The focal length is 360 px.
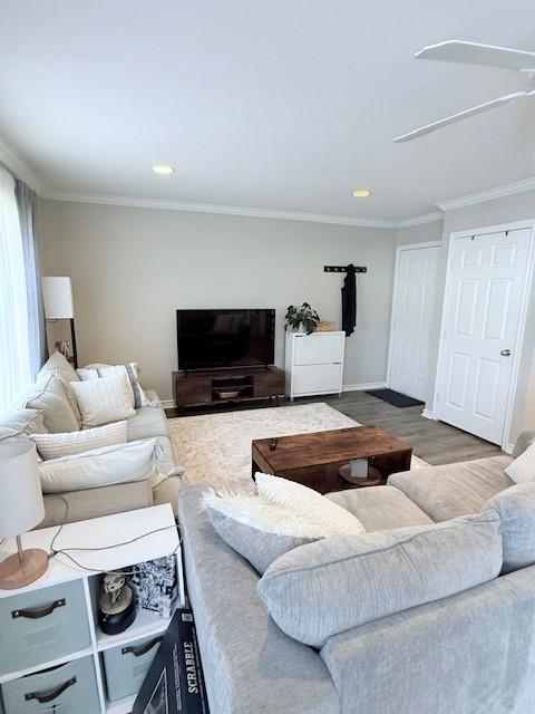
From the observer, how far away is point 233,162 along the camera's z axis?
110 inches

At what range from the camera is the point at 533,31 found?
1.37 meters

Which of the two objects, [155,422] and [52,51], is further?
[155,422]

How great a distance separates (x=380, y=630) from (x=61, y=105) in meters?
2.70

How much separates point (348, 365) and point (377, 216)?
208cm

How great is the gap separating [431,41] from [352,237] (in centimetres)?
368

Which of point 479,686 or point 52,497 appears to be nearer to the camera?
point 479,686

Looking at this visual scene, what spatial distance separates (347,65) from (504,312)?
9.19 ft

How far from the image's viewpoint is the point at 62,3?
1.27m

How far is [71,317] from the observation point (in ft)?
11.2

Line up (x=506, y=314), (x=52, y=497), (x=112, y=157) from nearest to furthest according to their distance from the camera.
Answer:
1. (x=52, y=497)
2. (x=112, y=157)
3. (x=506, y=314)

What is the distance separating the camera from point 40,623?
111cm

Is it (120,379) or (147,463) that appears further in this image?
(120,379)

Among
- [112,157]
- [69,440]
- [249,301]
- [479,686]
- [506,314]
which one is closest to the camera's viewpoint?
[479,686]

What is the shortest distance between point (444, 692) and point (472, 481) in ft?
4.34

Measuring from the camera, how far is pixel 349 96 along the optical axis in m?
1.83

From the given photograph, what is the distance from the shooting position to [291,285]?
16.0 ft

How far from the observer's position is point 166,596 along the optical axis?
1.27 meters

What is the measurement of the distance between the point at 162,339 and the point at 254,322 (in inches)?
45.5

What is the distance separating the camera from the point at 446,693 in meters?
0.86

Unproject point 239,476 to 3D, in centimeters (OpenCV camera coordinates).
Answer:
(-23, 96, 289)

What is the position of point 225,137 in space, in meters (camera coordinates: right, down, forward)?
(-0.27, -1.43, 2.37)

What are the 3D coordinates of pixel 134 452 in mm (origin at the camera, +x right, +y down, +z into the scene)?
(-522, 373, 1417)
